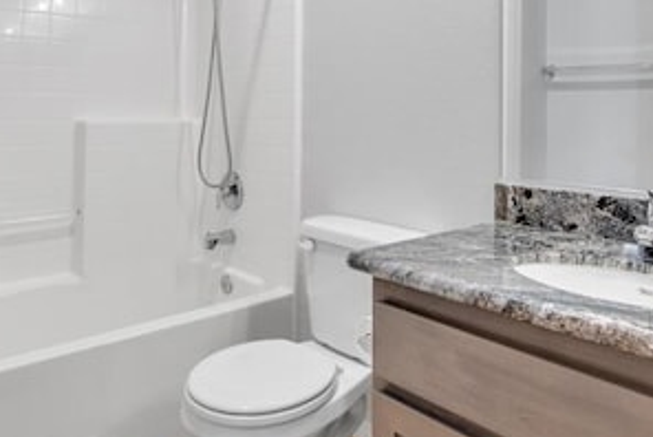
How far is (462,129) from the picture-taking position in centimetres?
163

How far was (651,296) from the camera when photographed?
3.75ft

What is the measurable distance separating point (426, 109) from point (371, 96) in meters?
0.22

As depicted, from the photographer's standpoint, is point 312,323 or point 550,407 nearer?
point 550,407

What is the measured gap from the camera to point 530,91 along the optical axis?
1506 mm

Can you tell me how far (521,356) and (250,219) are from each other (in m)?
1.55

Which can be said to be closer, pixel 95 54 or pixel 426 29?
pixel 426 29

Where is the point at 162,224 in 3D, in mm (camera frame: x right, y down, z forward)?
(-735, 15, 2472)

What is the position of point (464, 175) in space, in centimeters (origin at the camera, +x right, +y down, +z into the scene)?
(38, -13, 165)

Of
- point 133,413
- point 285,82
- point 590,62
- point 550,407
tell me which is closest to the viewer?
point 550,407

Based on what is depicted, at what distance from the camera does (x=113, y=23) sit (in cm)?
227

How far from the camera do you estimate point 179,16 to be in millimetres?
2490

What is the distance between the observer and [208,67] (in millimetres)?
2471

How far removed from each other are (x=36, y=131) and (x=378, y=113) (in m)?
1.36

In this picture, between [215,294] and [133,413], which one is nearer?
[133,413]

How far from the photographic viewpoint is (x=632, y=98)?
1359 mm

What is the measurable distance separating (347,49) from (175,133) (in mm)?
976

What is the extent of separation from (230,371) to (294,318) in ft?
2.05

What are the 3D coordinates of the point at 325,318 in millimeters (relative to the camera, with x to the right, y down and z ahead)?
(-17, 306, 1897)

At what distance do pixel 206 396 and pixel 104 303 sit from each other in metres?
1.10

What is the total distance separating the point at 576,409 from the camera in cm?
90

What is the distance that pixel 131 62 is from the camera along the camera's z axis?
236 cm

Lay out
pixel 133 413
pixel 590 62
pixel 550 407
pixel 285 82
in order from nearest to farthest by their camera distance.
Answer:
pixel 550 407, pixel 590 62, pixel 133 413, pixel 285 82
